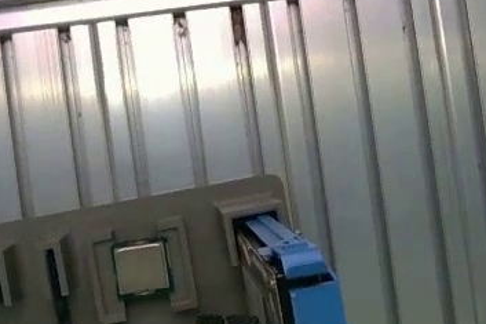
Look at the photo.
Comparing how far the small silver processor chip and the blue strip are from the camera, the farther is the small silver processor chip.
A grasp on the small silver processor chip requires a jaw opening of about 0.033 m.
